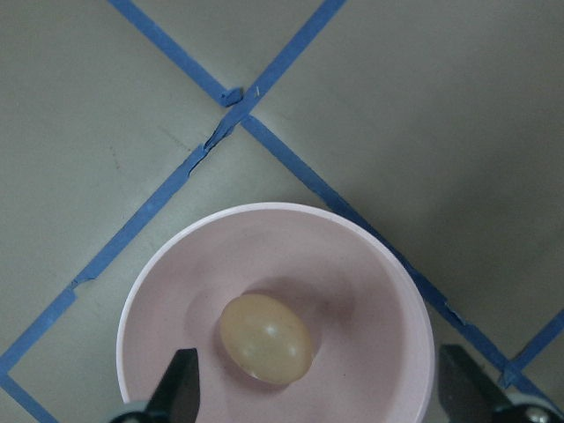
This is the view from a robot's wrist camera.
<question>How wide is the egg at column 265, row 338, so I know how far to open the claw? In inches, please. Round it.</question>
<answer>~2 in</answer>
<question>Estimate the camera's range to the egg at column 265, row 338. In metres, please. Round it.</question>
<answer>~0.21 m</answer>
